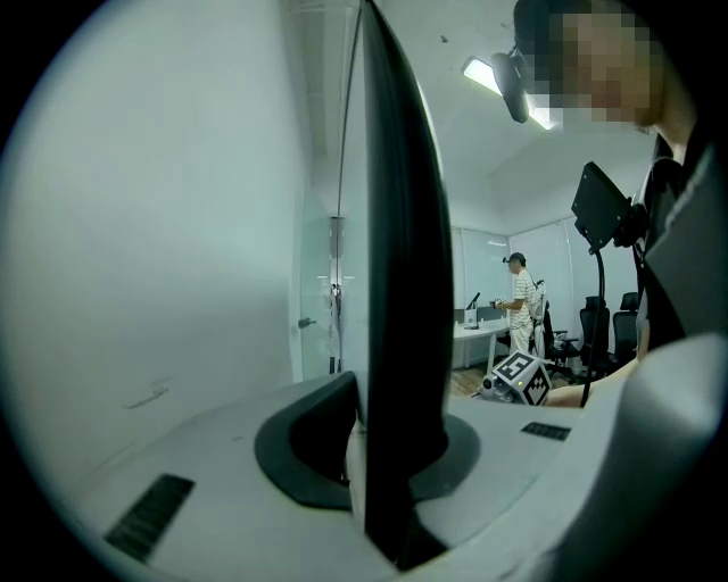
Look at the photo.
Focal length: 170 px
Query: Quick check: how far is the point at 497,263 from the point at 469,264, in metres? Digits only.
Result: 0.70
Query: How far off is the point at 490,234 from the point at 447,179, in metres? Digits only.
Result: 1.24
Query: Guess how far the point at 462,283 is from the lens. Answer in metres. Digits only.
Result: 2.47
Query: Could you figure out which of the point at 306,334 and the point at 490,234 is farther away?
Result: point at 490,234
